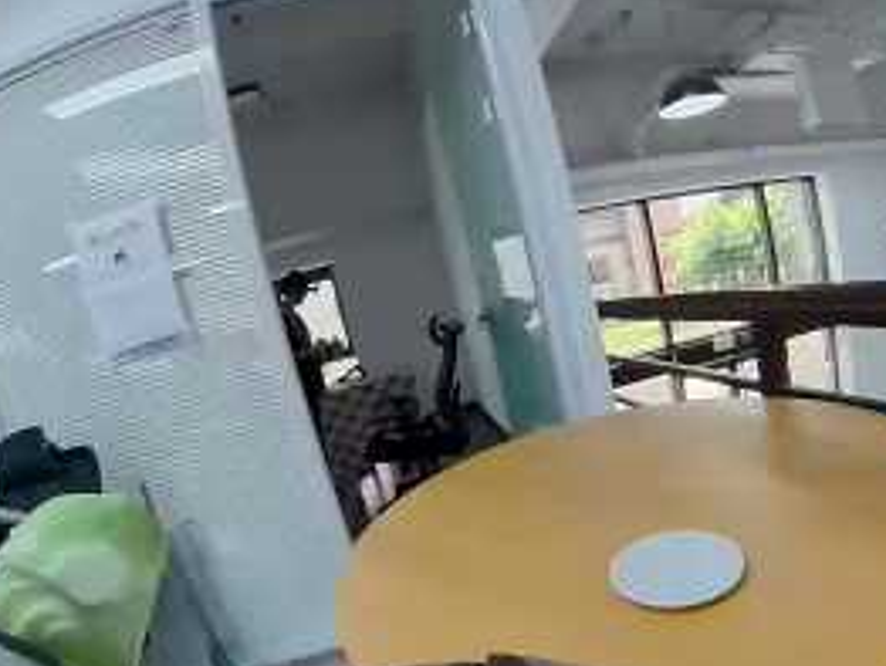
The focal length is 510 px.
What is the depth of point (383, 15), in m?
3.10
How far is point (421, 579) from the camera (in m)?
0.69
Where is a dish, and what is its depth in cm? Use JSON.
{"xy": [681, 569], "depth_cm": 54.6}
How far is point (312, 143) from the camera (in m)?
3.90
